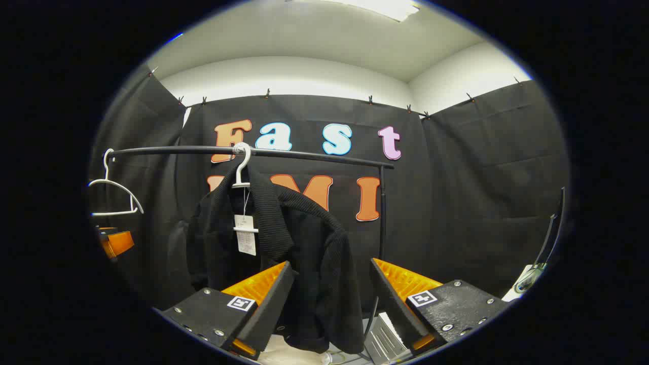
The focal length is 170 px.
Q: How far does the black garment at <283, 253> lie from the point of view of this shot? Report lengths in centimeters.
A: around 23.1 centimeters
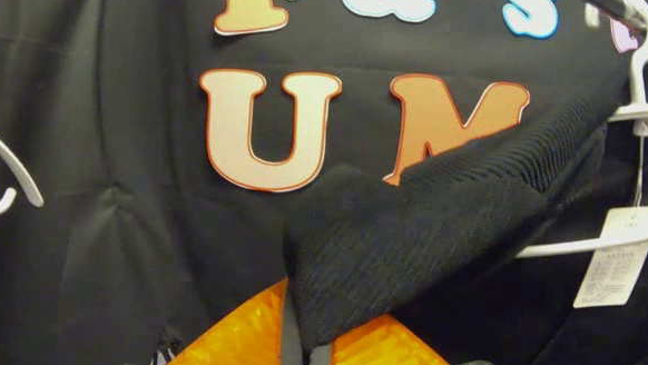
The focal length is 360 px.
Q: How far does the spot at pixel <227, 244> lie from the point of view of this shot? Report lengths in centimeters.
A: around 96.6 centimeters
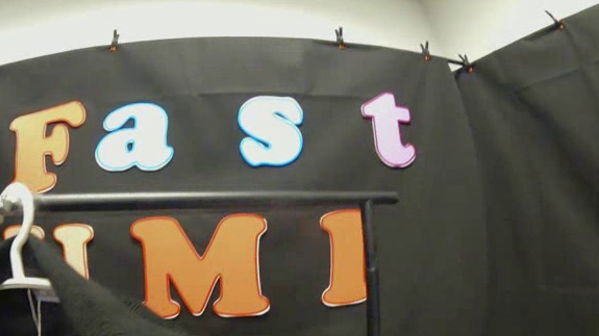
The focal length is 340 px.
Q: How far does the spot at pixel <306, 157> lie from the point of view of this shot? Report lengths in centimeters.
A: around 107.7 centimeters
